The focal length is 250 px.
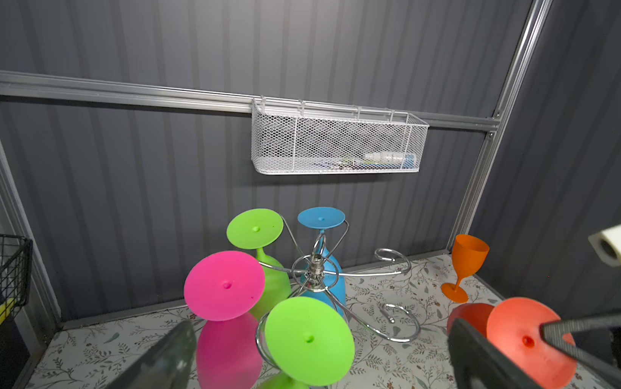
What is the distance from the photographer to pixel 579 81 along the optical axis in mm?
607

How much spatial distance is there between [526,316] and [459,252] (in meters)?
0.478

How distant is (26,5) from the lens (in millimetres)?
395

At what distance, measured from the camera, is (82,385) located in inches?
18.99

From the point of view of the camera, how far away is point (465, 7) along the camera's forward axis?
2.007 feet

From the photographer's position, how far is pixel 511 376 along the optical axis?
6.6 cm

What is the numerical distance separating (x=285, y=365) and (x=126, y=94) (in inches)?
19.32

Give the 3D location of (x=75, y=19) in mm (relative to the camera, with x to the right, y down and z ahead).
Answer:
(-372, -260, 417)

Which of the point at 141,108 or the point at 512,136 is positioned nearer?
the point at 141,108

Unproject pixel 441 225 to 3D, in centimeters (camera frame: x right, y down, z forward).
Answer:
(49.0, 10.6, 93.0)

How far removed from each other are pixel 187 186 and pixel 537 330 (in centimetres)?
61.3

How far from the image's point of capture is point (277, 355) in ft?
0.649

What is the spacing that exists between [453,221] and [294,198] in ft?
2.116

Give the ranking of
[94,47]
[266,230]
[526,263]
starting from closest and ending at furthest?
[266,230] < [94,47] < [526,263]

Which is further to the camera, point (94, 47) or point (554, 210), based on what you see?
point (554, 210)

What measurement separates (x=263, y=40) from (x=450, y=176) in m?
0.698

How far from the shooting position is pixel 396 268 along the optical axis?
83.1cm

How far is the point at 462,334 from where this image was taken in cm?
8.5

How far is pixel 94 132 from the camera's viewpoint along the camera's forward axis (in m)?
0.483

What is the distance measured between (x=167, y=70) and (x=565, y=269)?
1051 millimetres

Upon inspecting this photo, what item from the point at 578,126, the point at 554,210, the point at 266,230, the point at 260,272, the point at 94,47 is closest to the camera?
the point at 260,272

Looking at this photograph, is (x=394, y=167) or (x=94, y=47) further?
(x=394, y=167)

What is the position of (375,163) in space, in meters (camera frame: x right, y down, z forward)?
(0.155, -0.069, 0.597)
